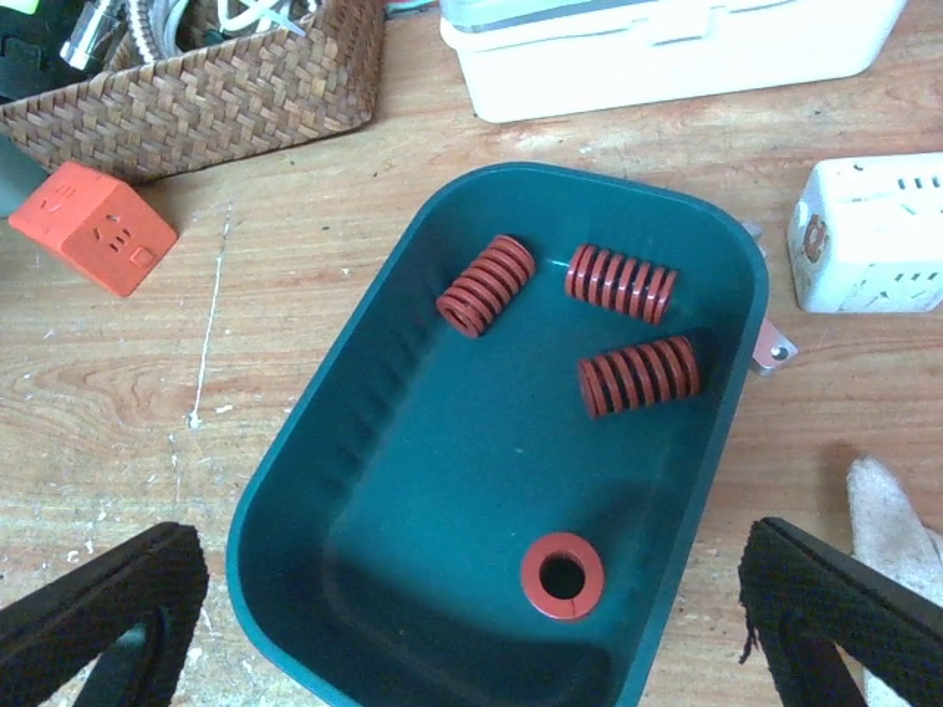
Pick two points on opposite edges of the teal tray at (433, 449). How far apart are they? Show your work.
True size ≈ 16.3 cm
Edge pixels: (309, 384), (701, 514)
Apparent size = √((701 - 309)² + (514 - 384)²) = 413 px
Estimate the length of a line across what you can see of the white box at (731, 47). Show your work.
True size ≈ 24.6 cm
Edge pixels: (463, 70), (888, 35)
Apparent size = √((888 - 463)² + (70 - 35)²) = 426 px
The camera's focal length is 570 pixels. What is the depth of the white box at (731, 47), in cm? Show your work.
Distance from the camera = focal length × true size / apparent size = 570 × 24.6 / 426 = 32.9 cm
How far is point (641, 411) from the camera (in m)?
0.278
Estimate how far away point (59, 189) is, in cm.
36.6
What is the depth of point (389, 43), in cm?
46.5
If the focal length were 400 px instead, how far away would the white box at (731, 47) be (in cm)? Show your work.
Distance from the camera = focal length × true size / apparent size = 400 × 24.6 / 426 = 23.1 cm
